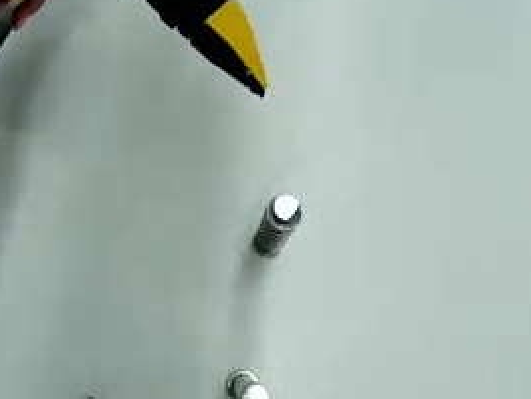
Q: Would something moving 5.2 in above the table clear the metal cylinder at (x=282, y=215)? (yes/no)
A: Yes.
